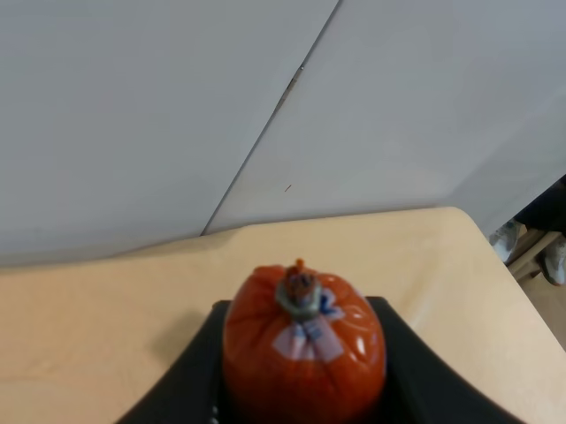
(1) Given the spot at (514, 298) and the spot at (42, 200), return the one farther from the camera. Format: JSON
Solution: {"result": "spot at (514, 298)"}
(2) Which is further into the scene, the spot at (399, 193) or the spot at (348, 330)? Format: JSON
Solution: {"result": "spot at (399, 193)"}
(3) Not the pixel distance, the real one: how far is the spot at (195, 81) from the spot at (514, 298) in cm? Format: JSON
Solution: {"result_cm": 56}
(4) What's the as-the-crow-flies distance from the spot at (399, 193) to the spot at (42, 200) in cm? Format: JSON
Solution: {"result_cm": 48}
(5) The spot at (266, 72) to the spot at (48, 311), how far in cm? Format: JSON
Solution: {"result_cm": 26}
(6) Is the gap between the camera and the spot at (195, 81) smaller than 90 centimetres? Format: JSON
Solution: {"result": true}
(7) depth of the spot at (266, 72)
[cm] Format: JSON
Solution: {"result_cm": 42}
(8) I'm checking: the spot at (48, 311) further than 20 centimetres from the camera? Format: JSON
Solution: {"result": true}
